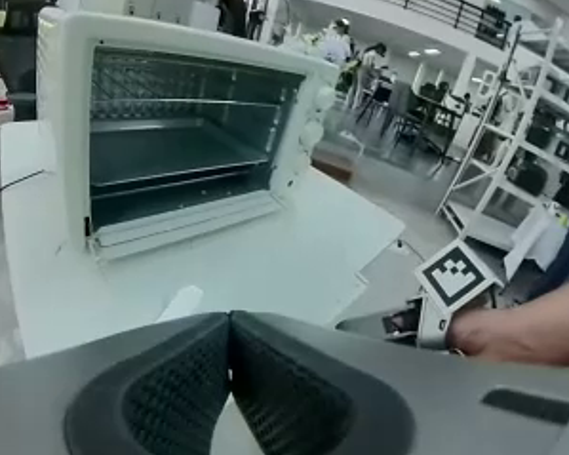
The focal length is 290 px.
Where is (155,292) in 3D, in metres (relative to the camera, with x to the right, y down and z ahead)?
(-0.145, 0.078, 0.308)

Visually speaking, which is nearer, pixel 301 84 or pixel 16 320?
pixel 301 84

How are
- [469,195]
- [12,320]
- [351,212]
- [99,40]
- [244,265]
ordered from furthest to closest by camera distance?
[469,195]
[12,320]
[351,212]
[244,265]
[99,40]

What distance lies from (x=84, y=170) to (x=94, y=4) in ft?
6.497

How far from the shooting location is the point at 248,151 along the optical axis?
51.2cm

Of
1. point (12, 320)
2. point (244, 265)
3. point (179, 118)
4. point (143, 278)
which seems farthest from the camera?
point (12, 320)

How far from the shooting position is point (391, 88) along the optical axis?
3496 millimetres

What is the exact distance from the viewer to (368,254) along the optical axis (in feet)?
1.703

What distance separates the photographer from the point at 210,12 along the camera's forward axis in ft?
7.244

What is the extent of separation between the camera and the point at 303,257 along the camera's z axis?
453 mm

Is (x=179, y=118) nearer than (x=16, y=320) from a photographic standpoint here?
Yes

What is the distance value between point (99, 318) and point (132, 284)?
0.058m

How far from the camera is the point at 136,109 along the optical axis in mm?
468

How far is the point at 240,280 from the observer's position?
0.368 metres

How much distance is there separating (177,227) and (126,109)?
0.917ft

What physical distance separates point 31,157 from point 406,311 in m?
0.651

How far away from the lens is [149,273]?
325 mm

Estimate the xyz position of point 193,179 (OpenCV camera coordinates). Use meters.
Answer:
(-0.150, -0.077, 0.450)

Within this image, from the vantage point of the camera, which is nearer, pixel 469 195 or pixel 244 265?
pixel 244 265

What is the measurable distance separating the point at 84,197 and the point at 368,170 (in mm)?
3034

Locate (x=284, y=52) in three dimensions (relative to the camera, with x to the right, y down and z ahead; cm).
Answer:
(0.7, -23.6, 34.7)

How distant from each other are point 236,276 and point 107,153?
0.844 ft

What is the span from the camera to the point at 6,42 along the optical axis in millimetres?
733
